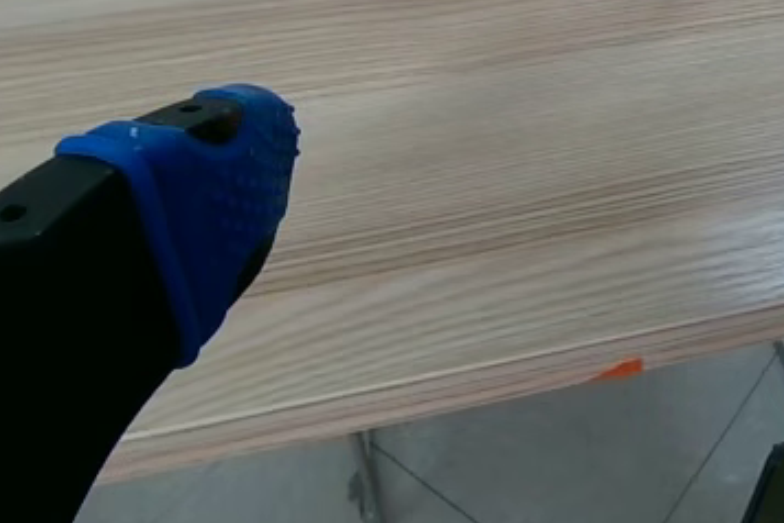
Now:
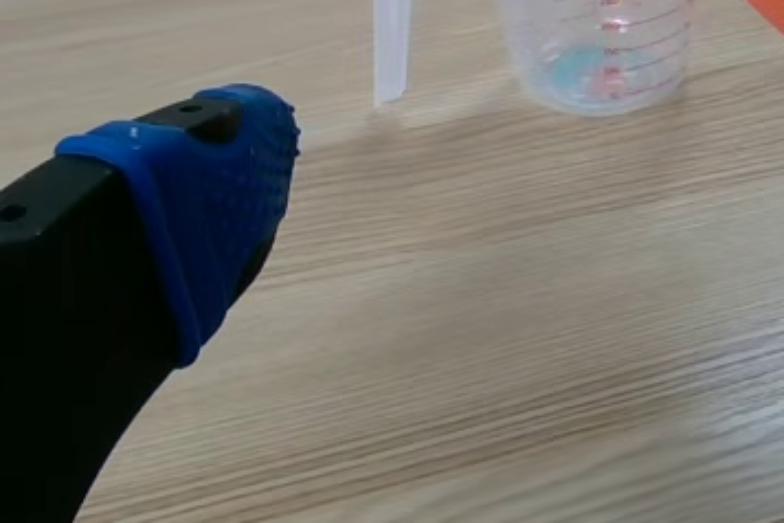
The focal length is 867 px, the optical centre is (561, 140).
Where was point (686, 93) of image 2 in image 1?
out of view
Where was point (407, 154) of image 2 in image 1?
out of view
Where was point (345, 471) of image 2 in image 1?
[359, 255]
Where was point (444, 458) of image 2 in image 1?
[449, 247]
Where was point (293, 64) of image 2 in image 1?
out of view
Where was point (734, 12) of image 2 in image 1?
out of view
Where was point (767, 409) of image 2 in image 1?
[751, 220]
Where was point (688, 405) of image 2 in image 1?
[678, 214]
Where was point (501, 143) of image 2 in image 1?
out of view
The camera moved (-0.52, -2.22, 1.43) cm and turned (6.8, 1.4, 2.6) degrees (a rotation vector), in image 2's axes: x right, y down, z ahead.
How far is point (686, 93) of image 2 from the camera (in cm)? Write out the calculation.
In image 1: out of view, so can't triangulate
Depth by eye ≈ 36.6 cm
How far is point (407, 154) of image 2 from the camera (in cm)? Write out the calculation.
In image 1: out of view, so can't triangulate
Depth by eye ≈ 34.1 cm
